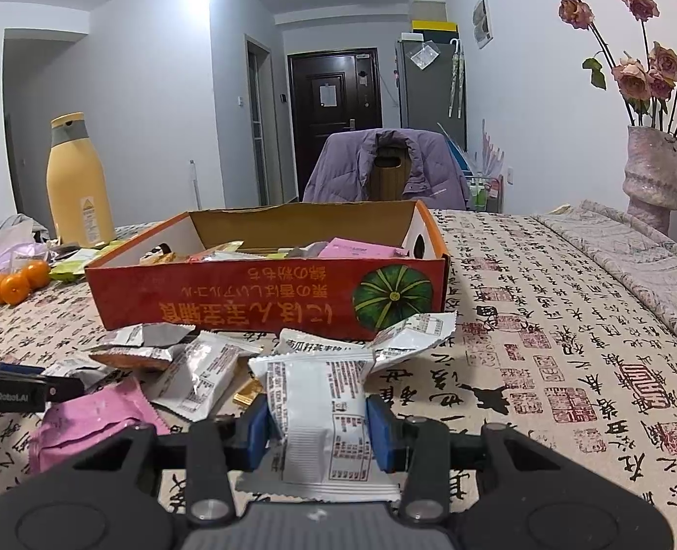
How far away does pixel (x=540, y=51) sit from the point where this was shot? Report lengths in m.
Pixel (x=540, y=51) sits about 1.145 meters away.
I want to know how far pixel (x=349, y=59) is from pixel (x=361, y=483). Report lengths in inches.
approx 198.8 inches
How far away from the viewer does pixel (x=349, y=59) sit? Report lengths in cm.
Around 421.5 centimeters.
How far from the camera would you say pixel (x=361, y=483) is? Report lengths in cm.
Approximately 10.8 centimeters.
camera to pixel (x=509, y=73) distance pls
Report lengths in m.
Maybe 1.578 meters.
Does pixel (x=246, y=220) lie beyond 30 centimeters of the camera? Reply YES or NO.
YES.
